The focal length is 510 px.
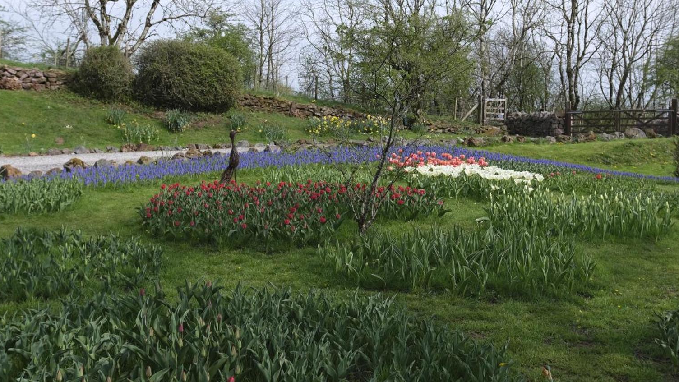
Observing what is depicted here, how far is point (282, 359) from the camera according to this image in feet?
9.25

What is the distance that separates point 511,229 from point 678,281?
5.28ft

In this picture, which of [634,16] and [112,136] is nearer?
[112,136]

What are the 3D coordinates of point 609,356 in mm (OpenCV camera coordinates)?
(1803, 1102, 3435)

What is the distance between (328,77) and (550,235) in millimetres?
29854

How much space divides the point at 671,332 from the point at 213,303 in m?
3.11

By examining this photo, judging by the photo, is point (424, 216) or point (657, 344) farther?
point (424, 216)

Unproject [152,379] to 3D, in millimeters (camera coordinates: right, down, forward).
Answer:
(-932, 937, 2562)

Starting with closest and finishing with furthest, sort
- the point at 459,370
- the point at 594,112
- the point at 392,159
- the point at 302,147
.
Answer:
1. the point at 459,370
2. the point at 392,159
3. the point at 302,147
4. the point at 594,112

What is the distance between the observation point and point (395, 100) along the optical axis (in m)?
5.42

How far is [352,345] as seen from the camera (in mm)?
3109

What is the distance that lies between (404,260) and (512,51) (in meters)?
31.7

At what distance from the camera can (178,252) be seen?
5784 mm

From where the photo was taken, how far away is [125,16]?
22943 mm

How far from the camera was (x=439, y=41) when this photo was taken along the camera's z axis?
2061 cm

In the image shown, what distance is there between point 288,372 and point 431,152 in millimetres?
10896

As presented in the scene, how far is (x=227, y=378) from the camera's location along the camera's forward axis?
2758mm

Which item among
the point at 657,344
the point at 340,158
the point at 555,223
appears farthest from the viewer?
the point at 340,158

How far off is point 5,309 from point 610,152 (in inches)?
754

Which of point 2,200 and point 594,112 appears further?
point 594,112

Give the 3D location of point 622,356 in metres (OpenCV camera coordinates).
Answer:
(1.89, 1.10, 3.44)

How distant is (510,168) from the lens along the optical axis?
12068mm

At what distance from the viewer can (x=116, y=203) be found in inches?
320
